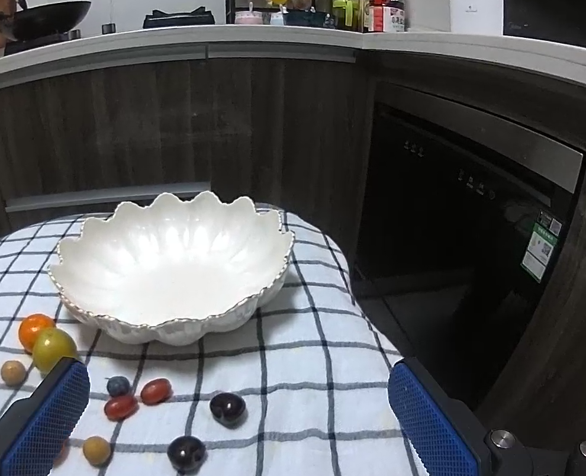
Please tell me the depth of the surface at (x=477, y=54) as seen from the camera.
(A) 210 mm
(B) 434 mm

(B)

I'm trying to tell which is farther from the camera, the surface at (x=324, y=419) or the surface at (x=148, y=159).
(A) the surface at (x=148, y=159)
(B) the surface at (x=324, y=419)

(A)

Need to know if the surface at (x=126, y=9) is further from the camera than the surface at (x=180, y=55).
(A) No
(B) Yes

(B)

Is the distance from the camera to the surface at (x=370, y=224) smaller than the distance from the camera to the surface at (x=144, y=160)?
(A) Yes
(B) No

(B)

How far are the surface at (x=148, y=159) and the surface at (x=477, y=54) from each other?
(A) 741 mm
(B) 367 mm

(A)

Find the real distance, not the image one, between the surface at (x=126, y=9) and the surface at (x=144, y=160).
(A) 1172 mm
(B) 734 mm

(B)

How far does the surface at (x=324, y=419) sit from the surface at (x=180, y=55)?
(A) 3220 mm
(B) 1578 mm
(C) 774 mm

(C)

